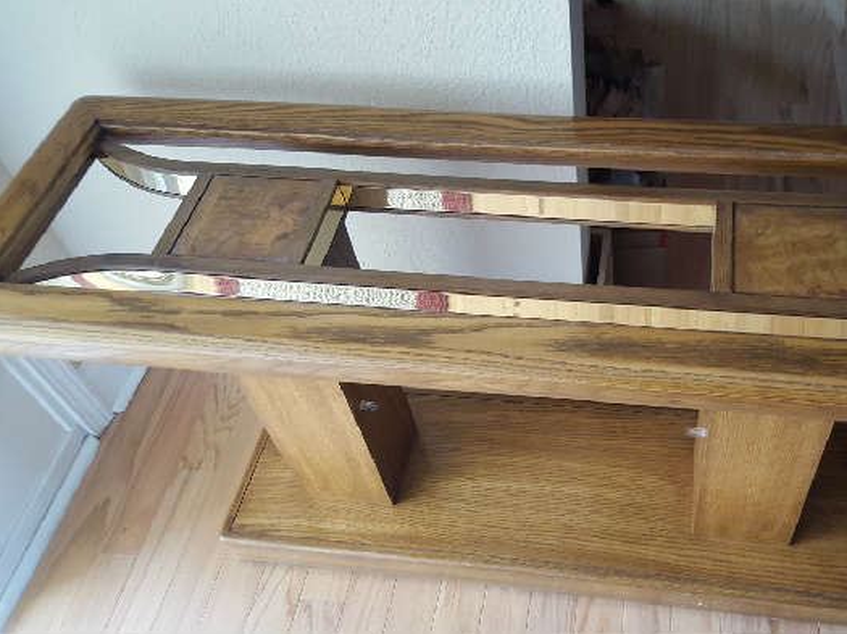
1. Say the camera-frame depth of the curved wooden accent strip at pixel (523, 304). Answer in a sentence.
The scene depth at the curved wooden accent strip at pixel (523, 304) is 1.22 m.
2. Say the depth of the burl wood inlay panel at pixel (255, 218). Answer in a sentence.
The scene depth at the burl wood inlay panel at pixel (255, 218) is 1.35 m.
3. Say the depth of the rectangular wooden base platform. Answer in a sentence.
The scene depth at the rectangular wooden base platform is 1.64 m.
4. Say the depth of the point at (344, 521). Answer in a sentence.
The scene depth at the point at (344, 521) is 1.68 m.
